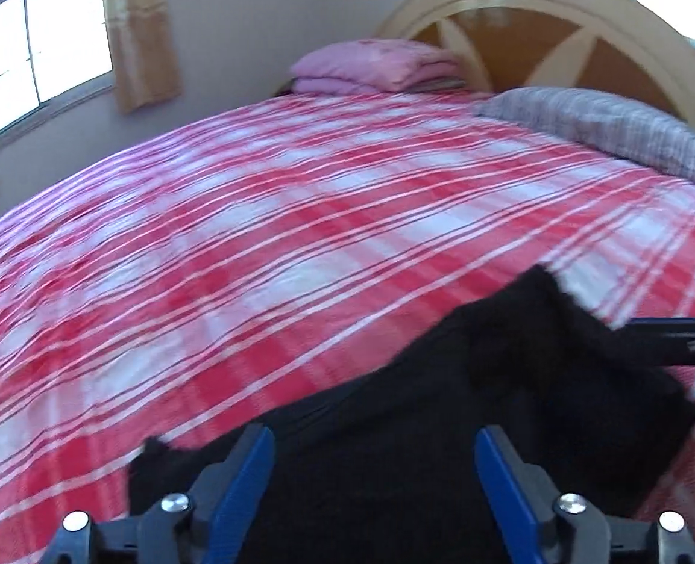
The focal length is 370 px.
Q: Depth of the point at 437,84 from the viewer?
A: 114 centimeters or so.
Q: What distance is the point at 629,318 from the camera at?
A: Looks like 22 centimeters.
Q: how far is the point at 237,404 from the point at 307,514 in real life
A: About 10 centimeters, straight-line.
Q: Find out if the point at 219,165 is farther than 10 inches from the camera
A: yes
